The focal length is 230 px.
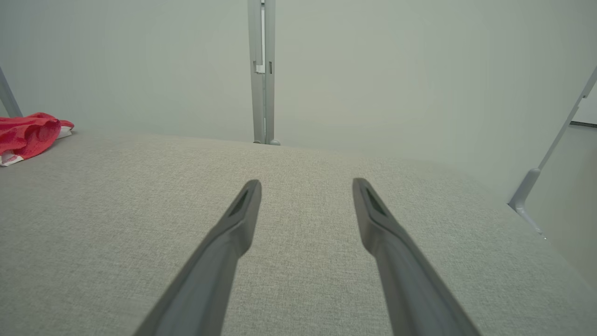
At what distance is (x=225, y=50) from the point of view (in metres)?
0.700

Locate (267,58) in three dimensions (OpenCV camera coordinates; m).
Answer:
(-0.092, -0.336, 0.709)

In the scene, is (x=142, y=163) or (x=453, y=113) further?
(x=453, y=113)

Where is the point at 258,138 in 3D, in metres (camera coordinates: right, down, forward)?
(-0.142, -0.104, 0.833)

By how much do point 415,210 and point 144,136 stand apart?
1.801 feet

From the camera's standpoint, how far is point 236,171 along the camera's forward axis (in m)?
0.374

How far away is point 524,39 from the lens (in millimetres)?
614

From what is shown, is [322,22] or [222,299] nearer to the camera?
[222,299]

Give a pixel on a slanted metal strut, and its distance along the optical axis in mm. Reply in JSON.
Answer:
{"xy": [526, 186], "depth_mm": 816}

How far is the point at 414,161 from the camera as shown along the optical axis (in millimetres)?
477

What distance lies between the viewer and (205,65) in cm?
72.6

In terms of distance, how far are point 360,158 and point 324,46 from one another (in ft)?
1.331

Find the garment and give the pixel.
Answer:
[27,133]

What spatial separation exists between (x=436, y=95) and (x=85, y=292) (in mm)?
876

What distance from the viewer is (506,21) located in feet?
1.969

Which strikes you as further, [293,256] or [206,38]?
[206,38]

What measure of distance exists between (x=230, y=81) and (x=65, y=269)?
2.130 feet

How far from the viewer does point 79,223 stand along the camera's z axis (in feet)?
0.855

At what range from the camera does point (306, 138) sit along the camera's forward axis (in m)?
0.827
